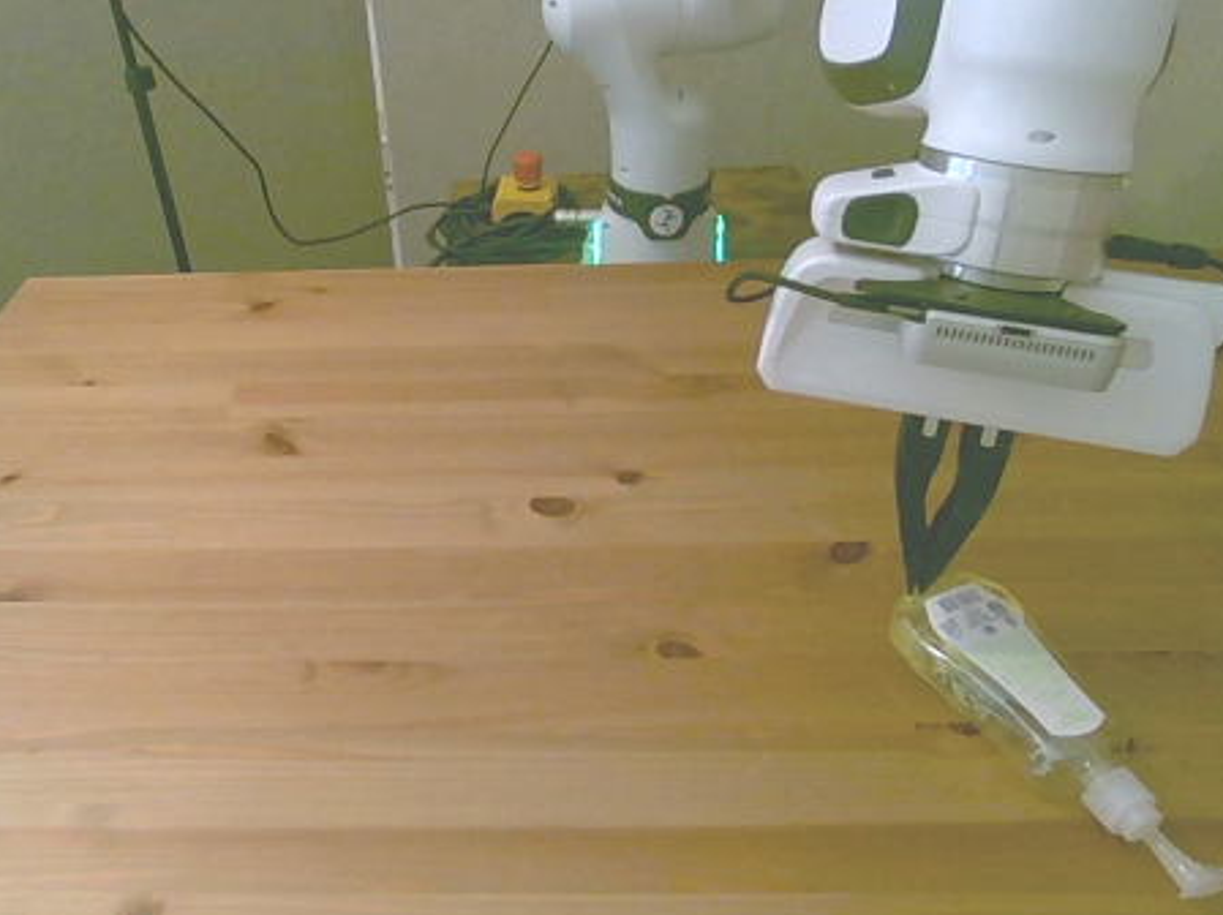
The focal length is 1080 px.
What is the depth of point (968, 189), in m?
0.461
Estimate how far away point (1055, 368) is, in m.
0.493
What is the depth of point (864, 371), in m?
0.516
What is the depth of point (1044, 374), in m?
0.495
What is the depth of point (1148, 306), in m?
0.475
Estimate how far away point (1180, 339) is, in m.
0.475
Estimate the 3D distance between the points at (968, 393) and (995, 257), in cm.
7.5
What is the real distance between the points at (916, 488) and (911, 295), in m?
0.100
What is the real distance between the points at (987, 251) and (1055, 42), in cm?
8.8
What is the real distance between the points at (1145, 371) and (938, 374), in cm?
8.7
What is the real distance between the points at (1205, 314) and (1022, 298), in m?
0.078
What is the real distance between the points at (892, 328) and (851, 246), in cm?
4.6
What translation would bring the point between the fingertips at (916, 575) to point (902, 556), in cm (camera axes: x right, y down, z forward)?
-1.2, -1.2, -1.3
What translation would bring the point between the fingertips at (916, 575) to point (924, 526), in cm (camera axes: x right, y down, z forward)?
-0.4, -2.9, -2.0
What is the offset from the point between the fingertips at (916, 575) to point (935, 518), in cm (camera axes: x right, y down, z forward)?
0.4, -3.2, -1.5
